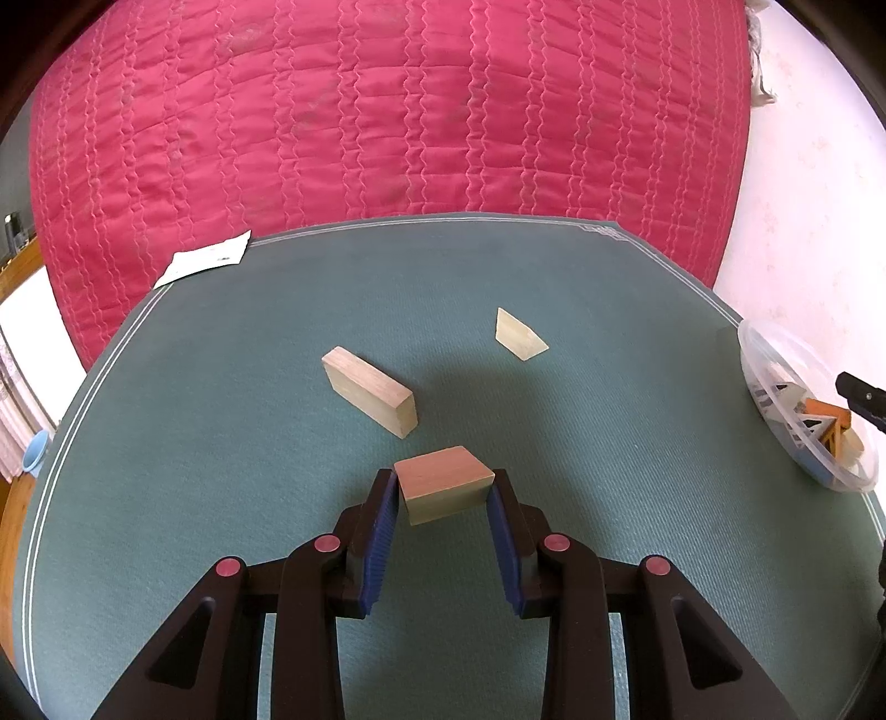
> If the only one of the small wooden block at pixel (446,483) and the longer wooden block at pixel (369,391) left unmoved is the one nearest the lens, is the small wooden block at pixel (446,483) left unmoved?
yes
> Rebuilding this photo as paper cutout layers, should the longer wooden block at pixel (369,391) be placed behind the small wooden block at pixel (446,483)?
yes
